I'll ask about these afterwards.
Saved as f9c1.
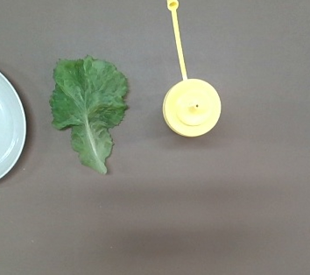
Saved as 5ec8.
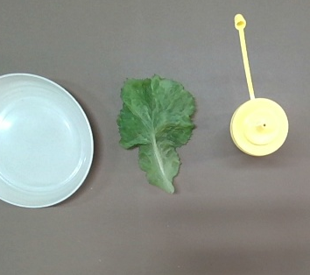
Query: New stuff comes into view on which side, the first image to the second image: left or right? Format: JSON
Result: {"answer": "left"}
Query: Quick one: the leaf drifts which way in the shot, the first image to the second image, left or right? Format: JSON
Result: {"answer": "right"}
